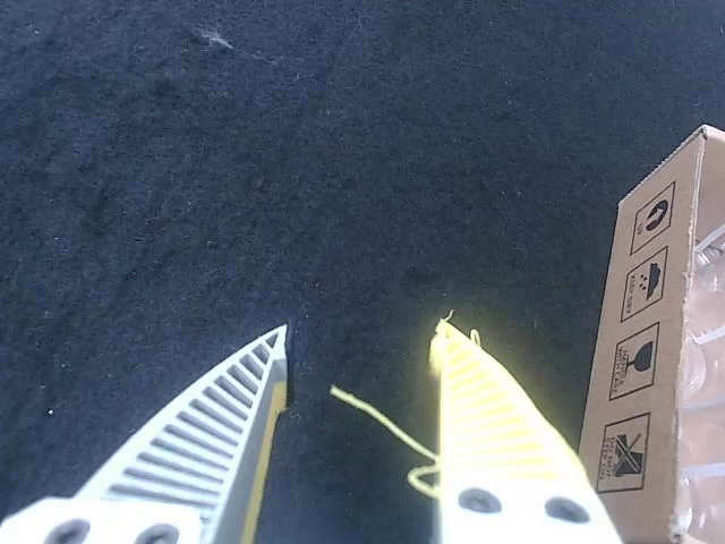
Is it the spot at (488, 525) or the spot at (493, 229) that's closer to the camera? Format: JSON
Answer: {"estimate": "spot at (488, 525)"}
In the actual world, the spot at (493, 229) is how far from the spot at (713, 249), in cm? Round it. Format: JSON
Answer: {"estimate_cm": 9}
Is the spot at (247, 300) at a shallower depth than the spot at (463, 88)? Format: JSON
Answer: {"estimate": true}
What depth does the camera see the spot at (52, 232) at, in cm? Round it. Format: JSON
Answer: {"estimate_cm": 19}
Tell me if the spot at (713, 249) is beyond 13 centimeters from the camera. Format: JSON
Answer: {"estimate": true}
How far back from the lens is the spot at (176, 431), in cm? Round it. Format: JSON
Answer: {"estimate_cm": 10}
